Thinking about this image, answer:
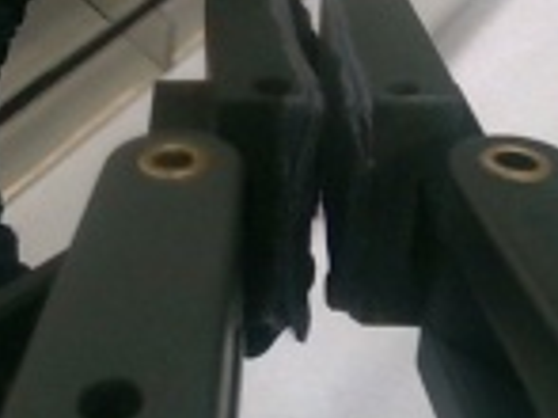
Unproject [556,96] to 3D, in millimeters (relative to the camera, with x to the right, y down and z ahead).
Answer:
(83, -34, 249)

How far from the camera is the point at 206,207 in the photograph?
0.07m

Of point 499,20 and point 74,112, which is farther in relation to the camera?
point 499,20

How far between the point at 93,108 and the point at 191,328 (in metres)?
0.10

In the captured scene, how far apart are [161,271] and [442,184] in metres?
0.03

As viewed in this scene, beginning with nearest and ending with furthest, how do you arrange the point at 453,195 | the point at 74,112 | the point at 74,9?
the point at 453,195, the point at 74,112, the point at 74,9

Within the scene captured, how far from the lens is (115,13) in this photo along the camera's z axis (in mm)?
246

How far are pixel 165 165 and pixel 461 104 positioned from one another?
32 mm

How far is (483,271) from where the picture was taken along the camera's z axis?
0.07 meters

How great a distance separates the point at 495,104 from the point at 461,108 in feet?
0.55

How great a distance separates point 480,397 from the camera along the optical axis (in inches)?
3.17

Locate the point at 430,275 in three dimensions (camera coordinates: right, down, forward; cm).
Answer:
(1.6, 0.7, 8.8)

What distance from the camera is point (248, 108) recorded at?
85 mm

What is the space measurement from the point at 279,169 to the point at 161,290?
0.087 feet

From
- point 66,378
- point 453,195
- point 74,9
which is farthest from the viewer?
point 74,9

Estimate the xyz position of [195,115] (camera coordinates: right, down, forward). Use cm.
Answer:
(-0.9, -1.0, 9.1)

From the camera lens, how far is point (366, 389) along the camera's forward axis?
0.678 ft

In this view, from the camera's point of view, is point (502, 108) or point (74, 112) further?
point (502, 108)

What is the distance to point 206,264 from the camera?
68 millimetres

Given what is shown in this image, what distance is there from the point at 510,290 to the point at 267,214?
2.9cm

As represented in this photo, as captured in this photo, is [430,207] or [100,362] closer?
[100,362]

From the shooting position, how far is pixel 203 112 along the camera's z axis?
91 millimetres

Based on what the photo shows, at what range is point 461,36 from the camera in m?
0.26
